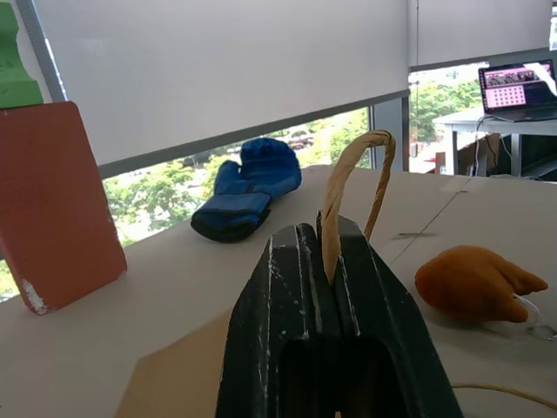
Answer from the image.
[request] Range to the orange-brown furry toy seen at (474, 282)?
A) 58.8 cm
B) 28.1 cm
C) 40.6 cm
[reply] B) 28.1 cm
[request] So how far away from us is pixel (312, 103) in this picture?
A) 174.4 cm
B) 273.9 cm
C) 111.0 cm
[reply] C) 111.0 cm
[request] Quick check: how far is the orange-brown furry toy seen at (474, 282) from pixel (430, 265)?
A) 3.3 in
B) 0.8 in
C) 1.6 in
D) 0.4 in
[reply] C) 1.6 in
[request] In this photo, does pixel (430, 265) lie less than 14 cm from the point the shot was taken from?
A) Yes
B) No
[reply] B) No
